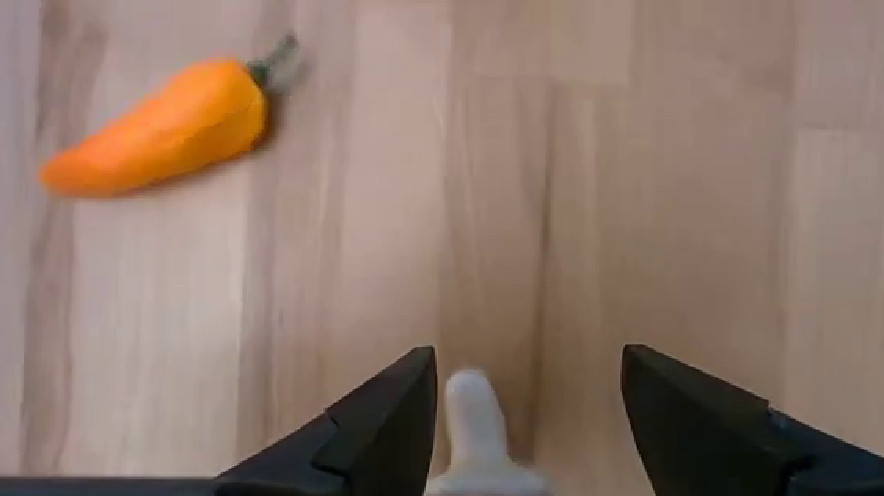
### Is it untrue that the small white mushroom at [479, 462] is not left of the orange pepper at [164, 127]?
No.

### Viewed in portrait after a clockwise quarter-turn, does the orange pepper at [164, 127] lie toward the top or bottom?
Top.

